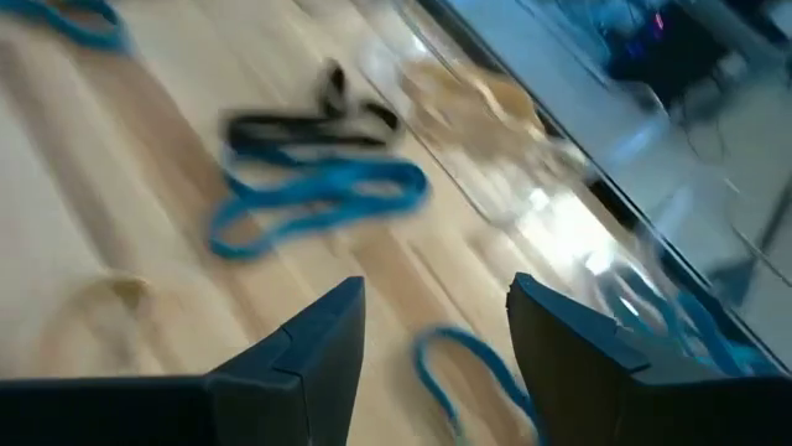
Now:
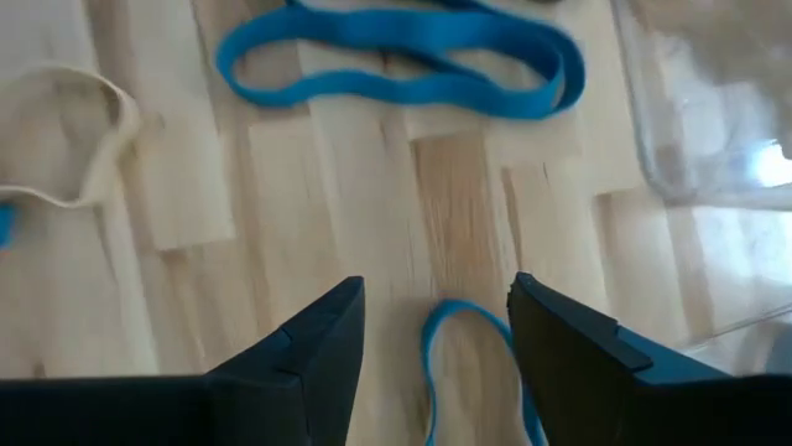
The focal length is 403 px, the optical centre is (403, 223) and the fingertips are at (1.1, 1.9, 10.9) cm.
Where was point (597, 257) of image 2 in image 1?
[493, 281]
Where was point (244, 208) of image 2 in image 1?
[253, 327]
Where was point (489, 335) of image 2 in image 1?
[463, 356]
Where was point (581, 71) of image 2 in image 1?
[421, 173]
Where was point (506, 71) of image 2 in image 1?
[382, 188]
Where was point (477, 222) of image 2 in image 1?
[413, 283]
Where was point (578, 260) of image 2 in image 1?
[483, 284]
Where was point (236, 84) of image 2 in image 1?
[225, 247]
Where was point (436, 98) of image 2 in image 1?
[351, 217]
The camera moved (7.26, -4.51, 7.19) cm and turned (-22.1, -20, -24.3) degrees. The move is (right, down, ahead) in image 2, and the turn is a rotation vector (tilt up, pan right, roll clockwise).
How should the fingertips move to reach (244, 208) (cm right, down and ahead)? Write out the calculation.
Match in image 1: (253, 327)
Lens distortion: small
With the camera's turn undone = (253, 327) rotated by (22.1, 20, 24.3) degrees = (403, 133)
Disparity in x = 403 - 244 = 159 px
Pixels from centre = 403 - 403 = 0 px
Depth = (focal length × move right - pixels from centre × move ahead) / disparity = (403 × 7.26 - 0 × 7.19) / 159 = (2925.78 - 0) / 159 = 2925.78 / 159 = 18.4 cm
Right of the camera = (x - centre x) × depth / focal length = (244 - 403) × 18.4 / 403 = -7.3 cm
Down from the camera = (y - centre y) × depth / focal length = (208 - 223) × 18.4 / 403 = -0.7 cm
Offset = (right, down, depth) - fingertips = (-7.3, -0.7, 18.4) - (1.1, 1.9, 10.9) = (-8.4, -2.6, 7.5) cm
Is that point where the fingertips would close? no
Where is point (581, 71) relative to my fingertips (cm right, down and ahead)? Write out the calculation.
Match in image 1: (421, 173)
Lens distortion: small
With the camera's turn undone = (421, 173) rotated by (22.1, 20, 24.3) degrees = (644, 38)
Disparity in x = 644 - 581 = 63 px
Pixels from centre = 644 - 403 = 241 px
Depth = (focal length × move right - pixels from centre × move ahead) / disparity = (403 × 7.26 - 241 × 7.19) / 63 = (2925.78 - 1732.79) / 63 = 1192.99 / 63 = 18.9 cm
Right of the camera = (x - centre x) × depth / focal length = (581 - 403) × 18.9 / 403 = 8.3 cm
Down from the camera = (y - centre y) × depth / focal length = (71 - 223) × 18.9 / 403 = -7.1 cm
Offset = (right, down, depth) - fingertips = (8.3, -7.1, 18.9) - (1.1, 1.9, 10.9) = (7.2, -9.0, 8.0) cm
Is that point where the fingertips would close? no
